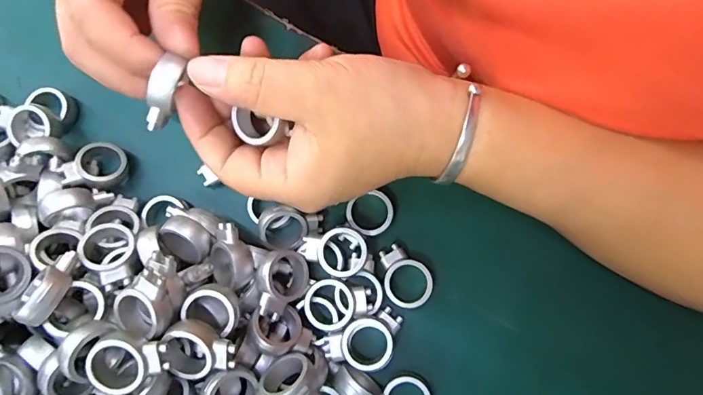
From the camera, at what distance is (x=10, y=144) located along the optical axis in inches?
9.89

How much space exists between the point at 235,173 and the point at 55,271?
0.094 metres

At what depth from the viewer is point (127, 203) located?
0.248 meters

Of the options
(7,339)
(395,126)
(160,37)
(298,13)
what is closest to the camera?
(395,126)

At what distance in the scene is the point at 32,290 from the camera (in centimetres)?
20.3

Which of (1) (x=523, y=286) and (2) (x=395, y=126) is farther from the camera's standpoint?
(1) (x=523, y=286)

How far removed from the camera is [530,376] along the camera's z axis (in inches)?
9.42

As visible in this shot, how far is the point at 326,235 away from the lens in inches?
9.10

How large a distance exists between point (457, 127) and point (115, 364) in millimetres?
186

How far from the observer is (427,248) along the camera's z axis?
24.1 centimetres

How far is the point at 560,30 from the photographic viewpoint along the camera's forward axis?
0.544 ft

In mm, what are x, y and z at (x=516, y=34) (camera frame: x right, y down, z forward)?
(69, -69, 186)

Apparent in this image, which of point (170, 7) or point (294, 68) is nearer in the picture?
point (294, 68)

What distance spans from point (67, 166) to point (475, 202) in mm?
221

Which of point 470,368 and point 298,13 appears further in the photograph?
point 298,13

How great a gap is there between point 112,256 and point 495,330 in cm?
20.4

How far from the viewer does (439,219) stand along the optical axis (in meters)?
0.240

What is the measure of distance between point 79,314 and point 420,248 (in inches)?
6.87

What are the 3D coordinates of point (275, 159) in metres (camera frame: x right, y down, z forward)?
(-0.032, -0.016, 0.190)

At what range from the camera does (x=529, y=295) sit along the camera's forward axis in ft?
0.805

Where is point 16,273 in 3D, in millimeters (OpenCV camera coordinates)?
(-161, 36, 213)

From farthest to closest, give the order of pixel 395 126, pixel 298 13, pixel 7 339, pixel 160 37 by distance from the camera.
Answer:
pixel 298 13 > pixel 7 339 > pixel 160 37 > pixel 395 126

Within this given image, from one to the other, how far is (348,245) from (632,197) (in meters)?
0.135
